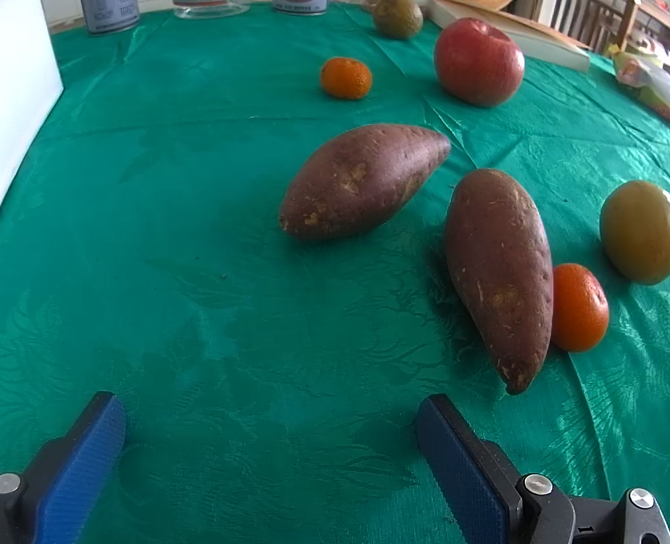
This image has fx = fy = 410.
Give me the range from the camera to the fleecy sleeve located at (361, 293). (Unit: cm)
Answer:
not in this picture
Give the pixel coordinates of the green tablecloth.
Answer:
(207, 315)
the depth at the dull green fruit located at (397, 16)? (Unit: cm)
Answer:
32.9cm
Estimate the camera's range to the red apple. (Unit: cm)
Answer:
23.4cm
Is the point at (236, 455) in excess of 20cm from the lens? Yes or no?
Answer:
no
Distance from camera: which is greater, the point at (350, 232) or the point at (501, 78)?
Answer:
the point at (501, 78)
